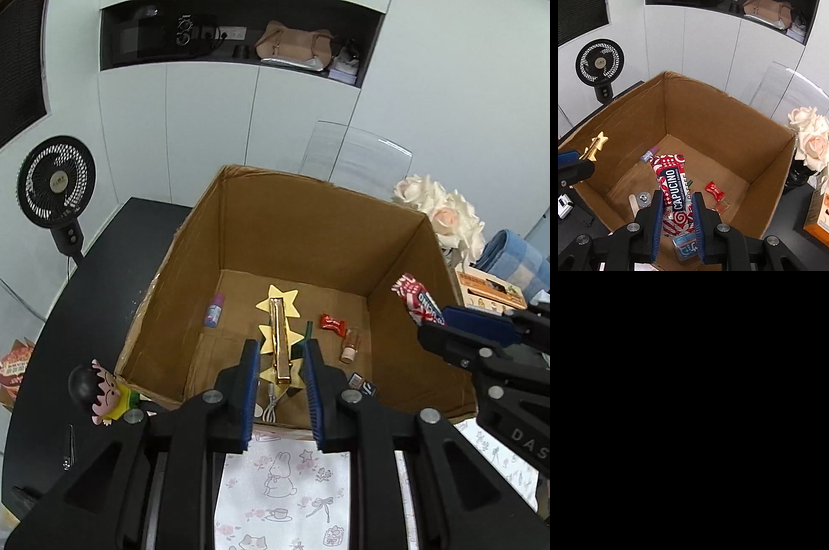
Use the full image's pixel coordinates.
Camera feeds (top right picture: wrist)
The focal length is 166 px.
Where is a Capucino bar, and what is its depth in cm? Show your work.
Pixel: (675, 193)
Opposite edges: (665, 154), (682, 234)
Apparent size = √((682 − 665)² + (234 − 154)²) = 82 px
Physical size ≈ 6.4 cm
Depth = focal length × physical size ÷ apparent size = 166 × 6.4 ÷ 82 = 13.0 cm
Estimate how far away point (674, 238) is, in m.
0.304
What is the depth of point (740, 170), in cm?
38.9
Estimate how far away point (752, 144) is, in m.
0.307
